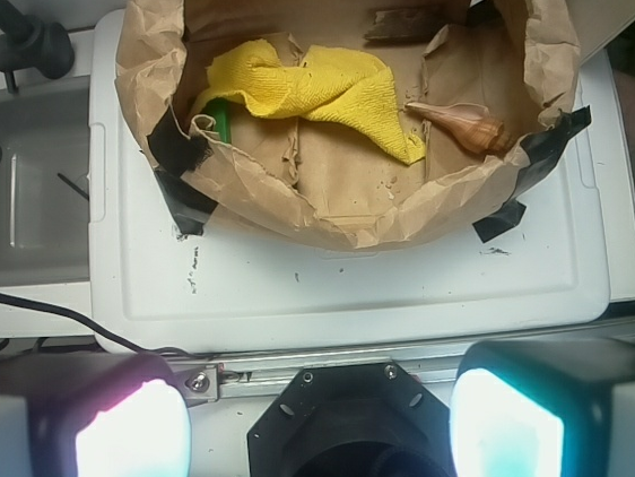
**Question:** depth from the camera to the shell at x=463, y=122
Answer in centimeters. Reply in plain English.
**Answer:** About 28.2 cm from the camera.

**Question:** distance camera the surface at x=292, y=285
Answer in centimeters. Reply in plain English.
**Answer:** Around 28.9 cm.

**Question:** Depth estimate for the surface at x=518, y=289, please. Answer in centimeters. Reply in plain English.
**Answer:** The depth is 28.9 cm.

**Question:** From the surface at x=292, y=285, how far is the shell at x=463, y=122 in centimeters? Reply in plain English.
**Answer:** roughly 18.0 cm

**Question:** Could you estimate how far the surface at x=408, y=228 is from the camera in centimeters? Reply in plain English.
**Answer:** Its depth is about 17.2 cm.

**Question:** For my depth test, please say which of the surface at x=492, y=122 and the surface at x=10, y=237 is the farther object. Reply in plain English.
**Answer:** My answer is the surface at x=10, y=237.

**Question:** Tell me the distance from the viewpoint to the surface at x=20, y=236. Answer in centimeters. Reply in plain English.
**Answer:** Maybe 34.9 cm.

